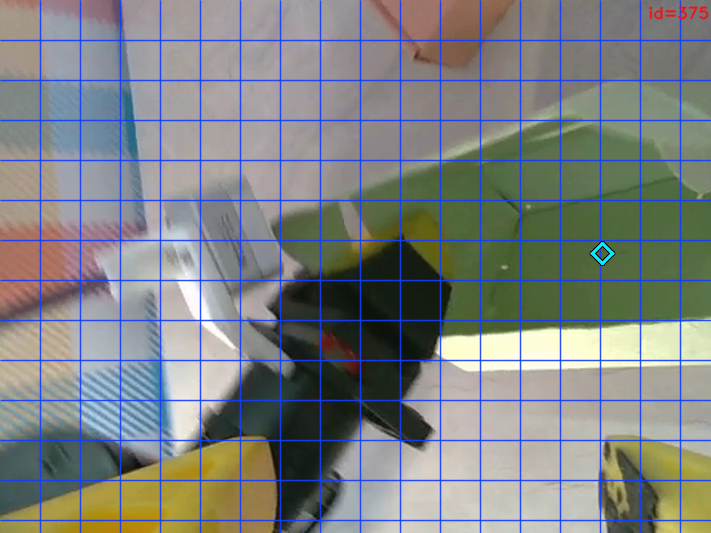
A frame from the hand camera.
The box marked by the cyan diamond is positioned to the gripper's right.
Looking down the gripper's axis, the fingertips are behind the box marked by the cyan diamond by 20 cm.
